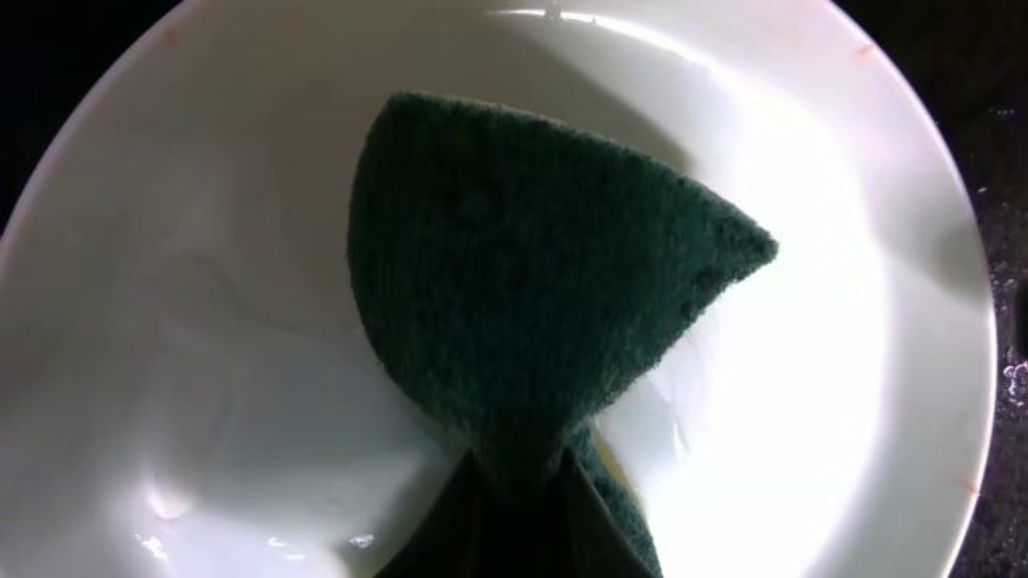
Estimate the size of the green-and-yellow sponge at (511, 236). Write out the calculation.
Actual size ~ 5.4 cm
Edges: (384, 107), (645, 372)
Size in pixels = sqrt((645 - 384)**2 + (372 - 107)**2) = 372 px
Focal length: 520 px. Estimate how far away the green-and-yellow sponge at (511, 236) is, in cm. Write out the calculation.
Distance = focal length * actual size / size in pixels = 520 * 5.4 / 372 = 7.5 cm
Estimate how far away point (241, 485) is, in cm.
10.1
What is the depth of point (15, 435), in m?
0.09
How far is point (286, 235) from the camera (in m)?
0.10
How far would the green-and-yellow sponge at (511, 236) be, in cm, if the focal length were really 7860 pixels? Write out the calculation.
Distance = focal length * actual size / size in pixels = 7860 * 5.4 / 372 = 114.1 cm
